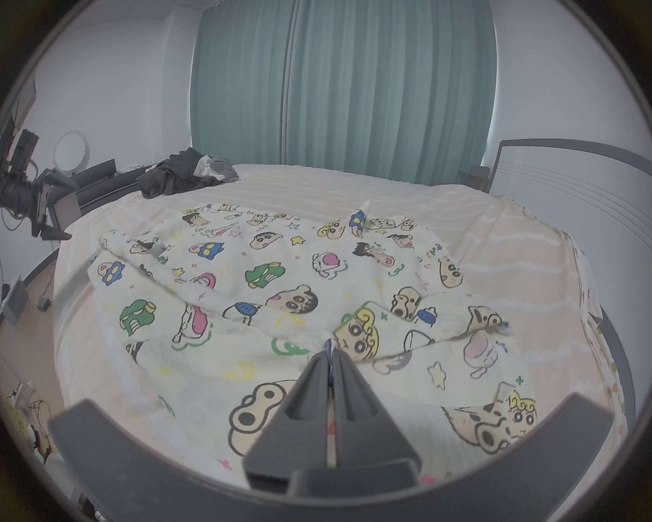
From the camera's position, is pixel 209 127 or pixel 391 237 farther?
pixel 209 127

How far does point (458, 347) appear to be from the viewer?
13.2 cm

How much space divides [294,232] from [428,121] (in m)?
1.519

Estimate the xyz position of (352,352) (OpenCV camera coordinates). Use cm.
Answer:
(1.9, 6.5, 11.6)

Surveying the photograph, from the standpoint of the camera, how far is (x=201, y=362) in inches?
3.64

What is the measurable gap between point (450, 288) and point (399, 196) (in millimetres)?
537

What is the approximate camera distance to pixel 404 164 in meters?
1.247

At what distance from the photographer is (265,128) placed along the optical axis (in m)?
1.429

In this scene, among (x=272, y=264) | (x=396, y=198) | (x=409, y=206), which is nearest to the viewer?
(x=272, y=264)

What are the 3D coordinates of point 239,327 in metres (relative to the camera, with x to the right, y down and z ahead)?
(-0.057, 0.044, 0.105)

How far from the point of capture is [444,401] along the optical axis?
91 mm

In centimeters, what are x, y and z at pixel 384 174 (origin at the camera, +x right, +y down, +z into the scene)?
(50.0, -72.8, 134.3)

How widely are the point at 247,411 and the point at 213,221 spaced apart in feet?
1.163

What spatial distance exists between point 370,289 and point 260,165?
1.437 m

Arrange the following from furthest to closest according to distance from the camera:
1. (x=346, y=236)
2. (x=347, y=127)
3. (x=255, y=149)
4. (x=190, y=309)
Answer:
(x=255, y=149) → (x=347, y=127) → (x=346, y=236) → (x=190, y=309)

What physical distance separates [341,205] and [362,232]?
185 millimetres

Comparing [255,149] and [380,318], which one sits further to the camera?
[255,149]

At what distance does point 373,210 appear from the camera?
0.437 m

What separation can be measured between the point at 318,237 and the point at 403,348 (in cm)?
20.2

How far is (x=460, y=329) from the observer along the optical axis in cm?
13.2

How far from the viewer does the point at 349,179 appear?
2.808 feet

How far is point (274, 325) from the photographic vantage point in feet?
0.346

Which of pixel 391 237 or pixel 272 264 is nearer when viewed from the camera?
pixel 272 264
